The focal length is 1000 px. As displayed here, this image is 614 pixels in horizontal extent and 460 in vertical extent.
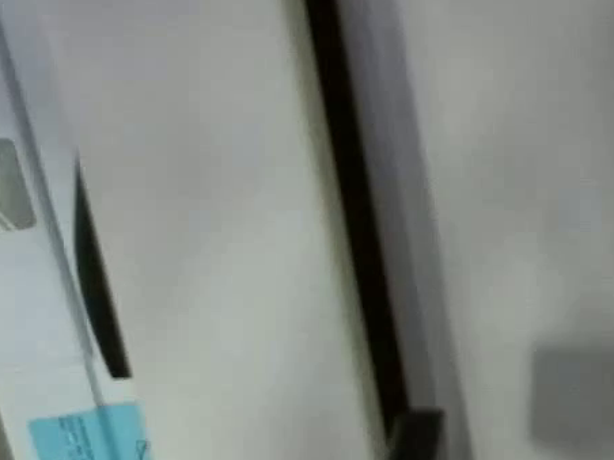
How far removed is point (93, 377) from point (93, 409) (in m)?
0.01

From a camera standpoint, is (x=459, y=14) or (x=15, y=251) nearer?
(x=459, y=14)

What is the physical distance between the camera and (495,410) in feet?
0.57

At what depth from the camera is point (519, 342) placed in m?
0.17

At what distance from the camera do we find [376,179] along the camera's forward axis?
170mm

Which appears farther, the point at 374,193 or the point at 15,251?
the point at 15,251

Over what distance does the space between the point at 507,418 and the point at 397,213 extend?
4.1cm

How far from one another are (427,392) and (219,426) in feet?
0.12

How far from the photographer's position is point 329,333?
16.2 centimetres

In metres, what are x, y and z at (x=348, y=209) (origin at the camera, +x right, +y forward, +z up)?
(0.007, 0.165, 0.003)

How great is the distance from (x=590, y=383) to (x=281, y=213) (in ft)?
0.20

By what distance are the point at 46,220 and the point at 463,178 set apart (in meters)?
0.23

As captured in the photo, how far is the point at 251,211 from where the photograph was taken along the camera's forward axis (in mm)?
161

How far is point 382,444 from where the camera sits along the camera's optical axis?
16.5cm

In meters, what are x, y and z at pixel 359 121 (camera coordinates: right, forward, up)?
(0.009, 0.168, 0.018)

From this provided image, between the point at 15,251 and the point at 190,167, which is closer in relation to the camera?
the point at 190,167

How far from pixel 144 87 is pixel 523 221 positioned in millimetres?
63

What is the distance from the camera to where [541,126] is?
163mm

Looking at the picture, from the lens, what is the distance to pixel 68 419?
0.38m

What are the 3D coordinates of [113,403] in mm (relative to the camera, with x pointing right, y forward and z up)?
(-67, 374, -63)

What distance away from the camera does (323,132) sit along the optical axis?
0.16 metres
